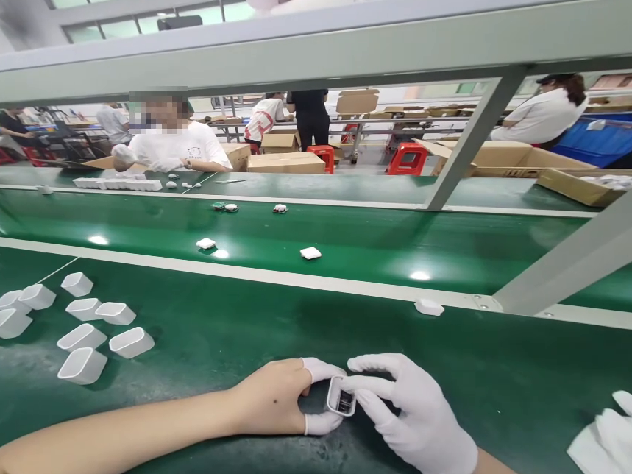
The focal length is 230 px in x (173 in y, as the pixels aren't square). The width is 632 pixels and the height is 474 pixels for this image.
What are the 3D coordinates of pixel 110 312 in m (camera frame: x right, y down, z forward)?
(-0.326, 0.159, 0.310)

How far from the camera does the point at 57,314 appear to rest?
1.078 ft

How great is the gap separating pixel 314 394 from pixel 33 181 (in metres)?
2.289

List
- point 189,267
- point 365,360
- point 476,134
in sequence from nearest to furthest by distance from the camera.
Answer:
point 365,360 → point 189,267 → point 476,134

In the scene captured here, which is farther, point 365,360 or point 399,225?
point 399,225

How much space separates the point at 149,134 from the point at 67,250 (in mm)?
878

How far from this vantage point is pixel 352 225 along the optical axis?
68.9 cm

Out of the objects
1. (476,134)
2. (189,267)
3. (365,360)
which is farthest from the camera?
(476,134)

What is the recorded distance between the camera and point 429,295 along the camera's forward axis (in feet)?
1.545

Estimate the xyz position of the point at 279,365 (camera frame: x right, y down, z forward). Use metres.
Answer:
(-0.043, 0.197, 0.266)

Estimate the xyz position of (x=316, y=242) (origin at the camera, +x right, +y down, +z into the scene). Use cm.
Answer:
(-0.4, 1.7, 59.8)

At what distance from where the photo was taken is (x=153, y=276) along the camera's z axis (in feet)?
1.421

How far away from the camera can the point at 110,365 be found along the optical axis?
0.275m

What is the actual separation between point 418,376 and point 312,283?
0.759 ft

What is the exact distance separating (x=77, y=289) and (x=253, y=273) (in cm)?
33.7

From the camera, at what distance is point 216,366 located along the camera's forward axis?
0.295m

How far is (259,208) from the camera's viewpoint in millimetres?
763

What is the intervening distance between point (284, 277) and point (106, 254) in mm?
451

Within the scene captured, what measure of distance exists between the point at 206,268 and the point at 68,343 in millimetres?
258

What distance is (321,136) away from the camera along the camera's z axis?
116.59 inches

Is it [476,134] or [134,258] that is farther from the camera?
[476,134]

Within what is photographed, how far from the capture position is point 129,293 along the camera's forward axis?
15.24 inches
